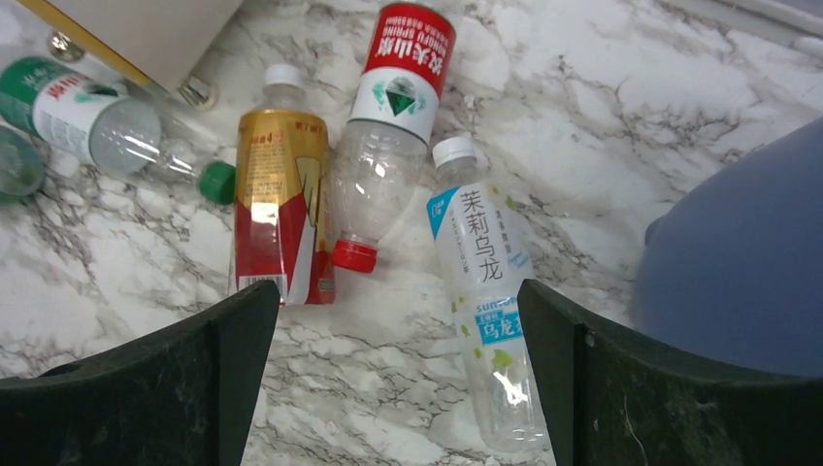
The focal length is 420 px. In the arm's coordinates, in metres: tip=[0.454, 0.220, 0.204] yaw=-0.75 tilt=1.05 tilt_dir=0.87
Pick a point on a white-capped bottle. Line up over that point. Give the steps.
White-capped bottle: pixel (481, 292)
Where the gripper would land: (424, 299)
Offset right in the image: about 0.040 m
Offset up in the image: about 0.002 m
Image right, in the arm's axes = (cos(yaw), sin(yaw)) = (cos(-0.75), sin(-0.75)) = (0.732, -0.682)
Image up, in the arm's axes = (-sin(yaw), cos(yaw)) = (0.682, 0.732)
Move = offset right * image right + offset up * image up = 0.040 * (0.732, -0.682) + 0.002 * (0.682, 0.732) = (0.031, -0.026) m
Target = tip + move = (0.454, 0.220) + (0.031, -0.026) = (0.485, 0.194) m
Length of the move = sqrt(0.031^2 + (-0.026)^2) = 0.040 m
Lined up to begin with (within 0.02 m)? 0.040 >= 0.02, so no
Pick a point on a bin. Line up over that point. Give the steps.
Bin: pixel (747, 252)
Where the gripper would land: (424, 299)
Offset right in the image: about 0.144 m
Offset up in the image: about 0.014 m
Image right, in the arm's axes = (cos(yaw), sin(yaw)) = (cos(-0.75), sin(-0.75)) = (0.732, -0.682)
Image up, in the arm's axes = (-sin(yaw), cos(yaw)) = (0.682, 0.732)
Move = offset right * image right + offset up * image up = 0.144 * (0.732, -0.682) + 0.014 * (0.682, 0.732) = (0.115, -0.088) m
Target = tip + move = (0.454, 0.220) + (0.115, -0.088) = (0.569, 0.132) m
Length of the move = sqrt(0.115^2 + (-0.088)^2) = 0.145 m
Lined up to begin with (within 0.02 m)? 0.145 >= 0.02, so no
